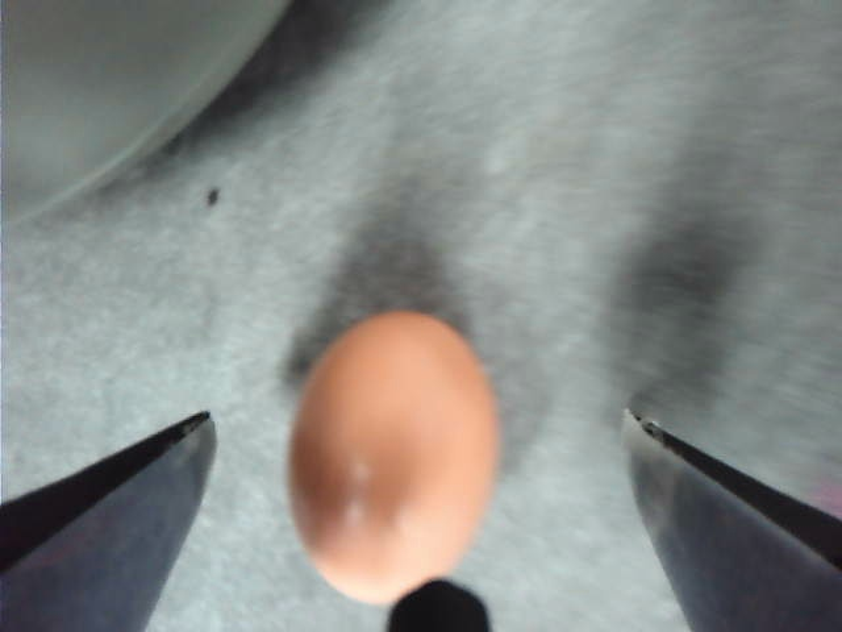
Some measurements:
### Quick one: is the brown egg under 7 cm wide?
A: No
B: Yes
B: Yes

